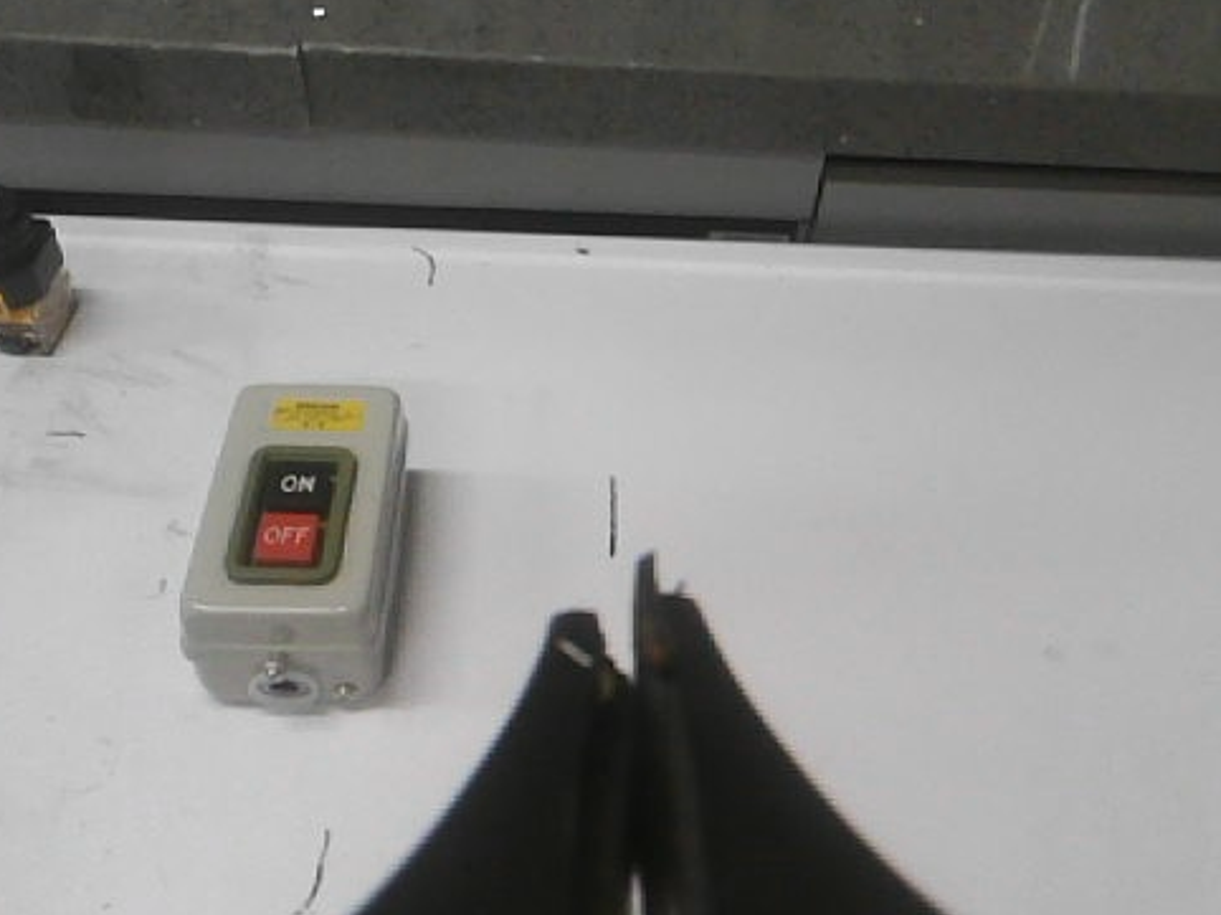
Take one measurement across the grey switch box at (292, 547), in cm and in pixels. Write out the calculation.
True size ≈ 10.4 cm
Edges: (282, 711), (302, 387)
Apparent size = √((302 − 282)² + (711 − 387)²) = 325 px
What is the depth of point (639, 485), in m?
0.465
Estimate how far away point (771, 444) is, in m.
0.483
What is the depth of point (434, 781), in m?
0.376
